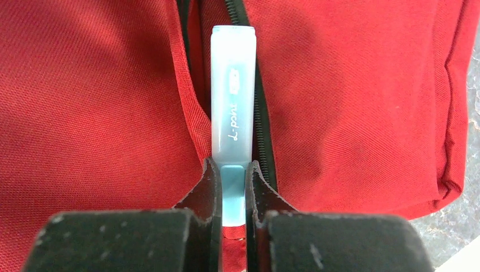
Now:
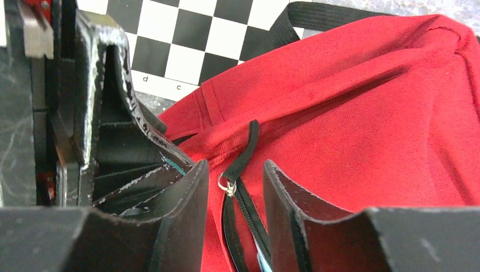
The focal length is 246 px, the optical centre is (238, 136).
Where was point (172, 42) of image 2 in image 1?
out of view
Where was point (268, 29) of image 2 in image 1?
out of view
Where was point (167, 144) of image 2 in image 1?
moved
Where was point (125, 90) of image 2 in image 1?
moved
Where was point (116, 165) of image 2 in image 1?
moved
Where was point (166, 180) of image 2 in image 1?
moved
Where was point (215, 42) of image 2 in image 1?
out of view
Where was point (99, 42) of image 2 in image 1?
moved
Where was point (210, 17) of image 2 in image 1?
out of view
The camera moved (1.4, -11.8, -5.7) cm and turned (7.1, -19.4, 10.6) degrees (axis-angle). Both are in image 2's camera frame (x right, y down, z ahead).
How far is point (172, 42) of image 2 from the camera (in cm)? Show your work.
Same point in image 1: out of view, so can't triangulate
Estimated depth ≈ 26.0 cm
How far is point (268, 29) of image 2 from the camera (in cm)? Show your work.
Same point in image 1: out of view, so can't triangulate
Estimated depth ≈ 25.8 cm
